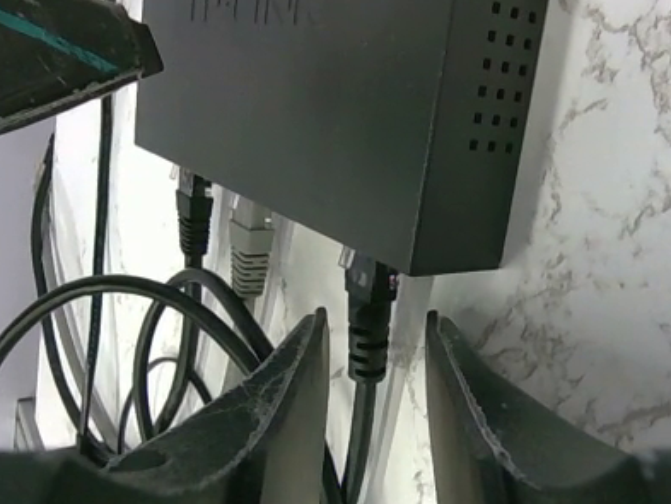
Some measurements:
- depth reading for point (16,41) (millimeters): 125
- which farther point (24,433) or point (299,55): point (24,433)
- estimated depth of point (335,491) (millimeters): 172
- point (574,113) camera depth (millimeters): 121
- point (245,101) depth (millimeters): 174
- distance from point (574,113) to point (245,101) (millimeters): 87
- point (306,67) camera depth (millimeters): 150
